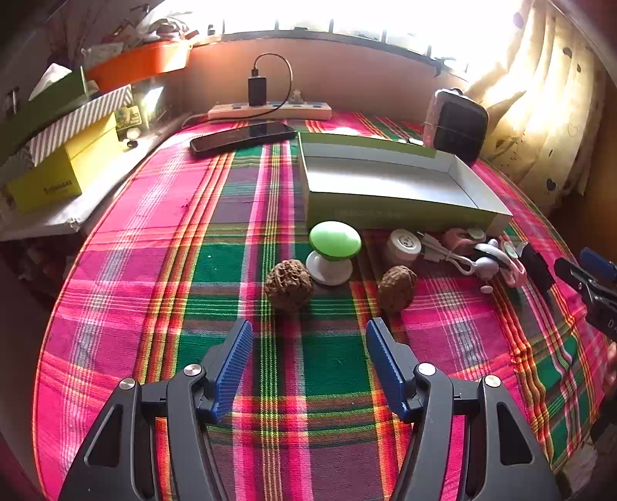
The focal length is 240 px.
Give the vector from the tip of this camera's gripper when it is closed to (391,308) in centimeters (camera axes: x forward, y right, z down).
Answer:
(0.8, 5.2, -0.6)

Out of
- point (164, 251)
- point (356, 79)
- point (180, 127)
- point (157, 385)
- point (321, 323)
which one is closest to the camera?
point (157, 385)

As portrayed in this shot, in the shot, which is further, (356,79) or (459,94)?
(356,79)

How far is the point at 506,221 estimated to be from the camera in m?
0.202

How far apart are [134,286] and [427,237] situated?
23.8 centimetres

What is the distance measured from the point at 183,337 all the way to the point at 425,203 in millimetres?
208

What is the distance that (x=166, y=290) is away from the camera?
14.8 centimetres

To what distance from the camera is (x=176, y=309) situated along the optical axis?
5.49 inches

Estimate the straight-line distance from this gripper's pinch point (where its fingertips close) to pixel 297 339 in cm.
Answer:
1.4

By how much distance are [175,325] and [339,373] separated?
105 mm

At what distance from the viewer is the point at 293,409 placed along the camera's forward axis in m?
0.108

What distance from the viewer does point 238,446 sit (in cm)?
9.1

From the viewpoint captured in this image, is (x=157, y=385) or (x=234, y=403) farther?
(x=234, y=403)

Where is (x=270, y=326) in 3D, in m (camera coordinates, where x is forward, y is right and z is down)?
(0.139, -0.023, 0.039)

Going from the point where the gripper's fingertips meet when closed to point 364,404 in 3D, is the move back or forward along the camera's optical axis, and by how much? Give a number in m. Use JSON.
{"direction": "back", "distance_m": 0.019}

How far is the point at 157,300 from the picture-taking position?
0.465ft

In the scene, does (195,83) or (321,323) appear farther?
(195,83)

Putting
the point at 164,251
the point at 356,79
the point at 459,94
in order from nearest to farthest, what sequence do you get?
the point at 164,251 → the point at 459,94 → the point at 356,79

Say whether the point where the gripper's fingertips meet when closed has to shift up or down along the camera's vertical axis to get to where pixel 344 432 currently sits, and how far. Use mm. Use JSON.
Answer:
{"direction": "down", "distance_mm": 55}

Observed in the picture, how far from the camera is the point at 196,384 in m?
0.065

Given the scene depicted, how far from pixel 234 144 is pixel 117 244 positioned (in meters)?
0.208

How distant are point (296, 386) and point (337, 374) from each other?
2.4 cm

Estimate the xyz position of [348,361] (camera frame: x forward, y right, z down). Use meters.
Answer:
(0.128, 0.023, 0.058)

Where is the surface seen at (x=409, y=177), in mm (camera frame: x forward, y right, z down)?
(278, 133, -111)

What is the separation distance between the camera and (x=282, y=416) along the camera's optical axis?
10.5 centimetres

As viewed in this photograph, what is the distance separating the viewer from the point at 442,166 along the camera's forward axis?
30.3 centimetres

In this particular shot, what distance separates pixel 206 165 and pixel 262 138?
0.097 metres
